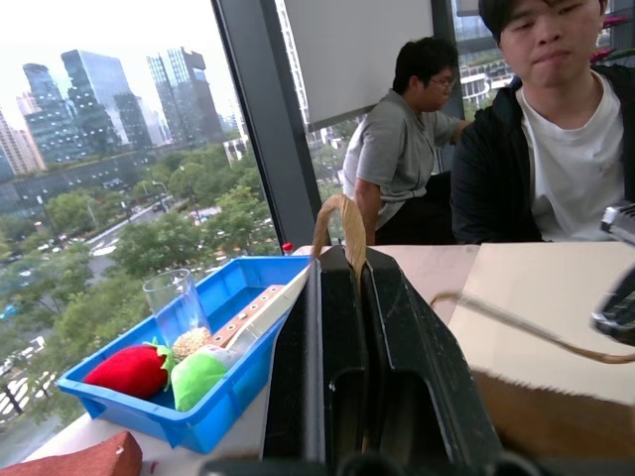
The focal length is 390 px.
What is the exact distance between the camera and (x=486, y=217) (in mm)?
844

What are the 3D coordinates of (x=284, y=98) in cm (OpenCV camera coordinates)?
(-9.1, -43.8, 117.8)

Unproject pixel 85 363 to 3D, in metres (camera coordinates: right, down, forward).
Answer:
(-0.267, 0.139, 0.461)

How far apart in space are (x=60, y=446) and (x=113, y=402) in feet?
0.340

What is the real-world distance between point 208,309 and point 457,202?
0.581m

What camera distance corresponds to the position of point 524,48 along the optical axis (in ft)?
2.216

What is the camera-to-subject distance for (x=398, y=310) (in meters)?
0.068

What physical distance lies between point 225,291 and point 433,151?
1.074 meters

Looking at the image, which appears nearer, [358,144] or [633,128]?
[633,128]

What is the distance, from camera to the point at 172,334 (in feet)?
1.587

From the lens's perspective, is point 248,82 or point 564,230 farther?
point 248,82

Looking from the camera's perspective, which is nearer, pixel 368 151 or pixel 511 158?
pixel 511 158

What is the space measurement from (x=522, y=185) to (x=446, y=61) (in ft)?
1.930

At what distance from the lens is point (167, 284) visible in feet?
1.602

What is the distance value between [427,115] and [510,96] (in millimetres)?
622

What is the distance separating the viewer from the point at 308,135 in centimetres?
121.0

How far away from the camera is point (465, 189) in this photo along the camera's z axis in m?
0.851

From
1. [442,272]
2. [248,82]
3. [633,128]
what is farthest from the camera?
[248,82]

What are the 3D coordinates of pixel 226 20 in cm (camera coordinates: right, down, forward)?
(-26.6, -68.1, 118.1)

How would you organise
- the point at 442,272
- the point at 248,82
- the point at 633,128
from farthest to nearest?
the point at 248,82 → the point at 633,128 → the point at 442,272

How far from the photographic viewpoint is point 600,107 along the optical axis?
29.40 inches

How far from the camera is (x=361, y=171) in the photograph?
4.123 ft

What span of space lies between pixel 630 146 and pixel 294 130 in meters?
0.826
